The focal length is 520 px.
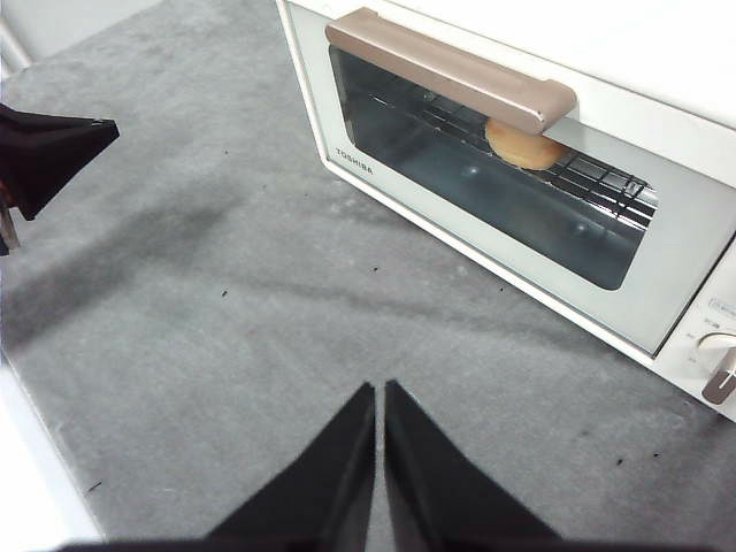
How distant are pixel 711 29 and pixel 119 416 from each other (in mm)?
401

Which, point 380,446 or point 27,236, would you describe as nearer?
point 380,446

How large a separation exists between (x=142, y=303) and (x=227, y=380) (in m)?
0.110

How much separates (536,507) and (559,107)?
0.730 ft

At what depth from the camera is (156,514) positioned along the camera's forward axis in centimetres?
32.5

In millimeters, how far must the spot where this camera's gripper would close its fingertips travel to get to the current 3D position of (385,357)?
249

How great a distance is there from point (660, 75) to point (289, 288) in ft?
0.965

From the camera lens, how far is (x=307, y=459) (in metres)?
0.086

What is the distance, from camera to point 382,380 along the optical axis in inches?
14.16

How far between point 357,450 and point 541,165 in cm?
23.0

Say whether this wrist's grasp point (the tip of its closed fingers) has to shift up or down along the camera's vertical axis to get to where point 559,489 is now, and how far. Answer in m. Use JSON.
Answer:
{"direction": "down", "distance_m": 0.097}

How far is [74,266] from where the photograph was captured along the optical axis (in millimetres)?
456

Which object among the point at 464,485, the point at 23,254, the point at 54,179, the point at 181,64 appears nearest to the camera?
the point at 464,485

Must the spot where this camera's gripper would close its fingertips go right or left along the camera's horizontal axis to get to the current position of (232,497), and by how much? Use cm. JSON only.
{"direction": "left", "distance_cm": 9.1}

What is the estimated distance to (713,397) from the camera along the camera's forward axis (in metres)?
0.259

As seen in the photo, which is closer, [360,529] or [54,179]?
[360,529]

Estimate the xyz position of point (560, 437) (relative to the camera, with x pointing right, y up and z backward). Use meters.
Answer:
(0.114, -0.102, -0.324)

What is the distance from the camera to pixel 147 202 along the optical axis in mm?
493

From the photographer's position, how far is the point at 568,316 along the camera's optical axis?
34.4cm

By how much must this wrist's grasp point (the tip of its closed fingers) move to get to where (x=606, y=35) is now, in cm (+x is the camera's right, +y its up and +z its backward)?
(9.0, 12.5, -8.3)

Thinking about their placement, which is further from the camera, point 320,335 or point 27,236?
point 27,236

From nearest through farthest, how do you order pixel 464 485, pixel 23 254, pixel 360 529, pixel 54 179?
pixel 464 485, pixel 360 529, pixel 54 179, pixel 23 254

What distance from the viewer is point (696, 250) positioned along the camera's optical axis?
235 mm

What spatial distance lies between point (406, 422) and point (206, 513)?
277 mm

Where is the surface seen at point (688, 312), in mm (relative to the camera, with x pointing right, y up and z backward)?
(156, -19, -261)

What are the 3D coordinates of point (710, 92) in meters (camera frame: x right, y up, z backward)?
(0.121, 0.066, -0.189)

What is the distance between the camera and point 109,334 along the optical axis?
0.409 m
